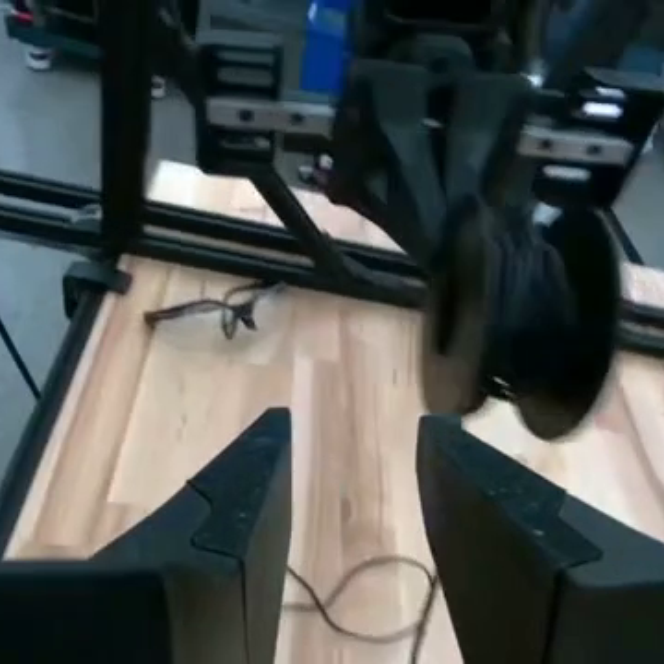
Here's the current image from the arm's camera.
Measured horizontally, which side edge of the photo is a longer distance from the round disc at (554, 408): right or left?
(a) left
(b) right
=> a
Which border of the image, left or right, is farther from the round disc at (554, 408)?
(a) left
(b) right
=> a
